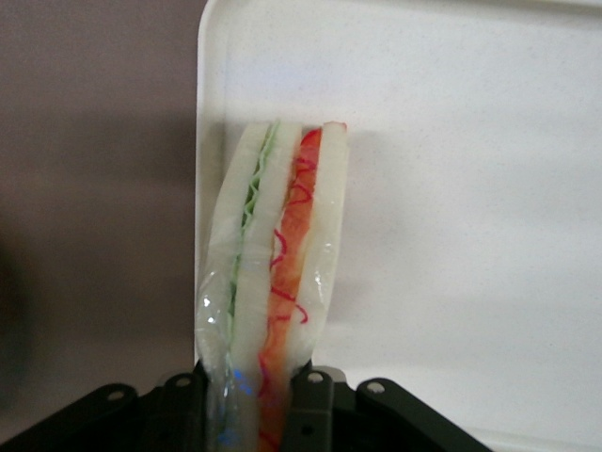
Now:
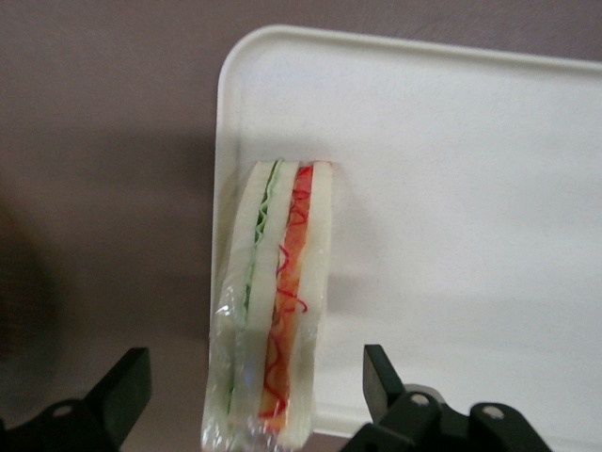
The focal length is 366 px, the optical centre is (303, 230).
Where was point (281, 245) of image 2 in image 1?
[277, 230]
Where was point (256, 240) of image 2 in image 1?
[243, 224]
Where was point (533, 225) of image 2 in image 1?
[566, 206]
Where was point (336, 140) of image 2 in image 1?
[339, 106]
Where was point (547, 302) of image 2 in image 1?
[577, 294]
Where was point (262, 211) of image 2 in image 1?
[253, 185]
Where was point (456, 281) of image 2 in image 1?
[474, 269]
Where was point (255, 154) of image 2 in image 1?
[244, 123]
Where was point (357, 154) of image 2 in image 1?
[364, 123]
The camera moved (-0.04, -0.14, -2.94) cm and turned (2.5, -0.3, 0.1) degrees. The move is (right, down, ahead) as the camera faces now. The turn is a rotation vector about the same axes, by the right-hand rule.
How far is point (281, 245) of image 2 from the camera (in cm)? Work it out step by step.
Same point in image 1: (277, 230)
Lens distortion: small
With the camera's turn undone = (277, 230) rotated by (-2.5, 0.3, -0.1) degrees = (279, 246)
Disparity in x = 279 − 281 = -2 px, too small to triangulate
Depth ≈ 18.9 cm
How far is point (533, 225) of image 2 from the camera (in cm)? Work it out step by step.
Same point in image 1: (566, 206)
Lens distortion: small
With the camera's turn undone = (566, 206) rotated by (-2.5, 0.3, -0.1) degrees = (568, 221)
Disparity in x = 568 − 533 = 35 px
Pixels from centre = 568 − 303 = 265 px
Depth = (focal length × move right − pixels from centre × move ahead) ÷ disparity = (366 × (-0.04) − 265 × (-2.94)) ÷ 35 = (-14.64 − (-779.1)) ÷ 35 = 764.46 ÷ 35 = 21.8 cm
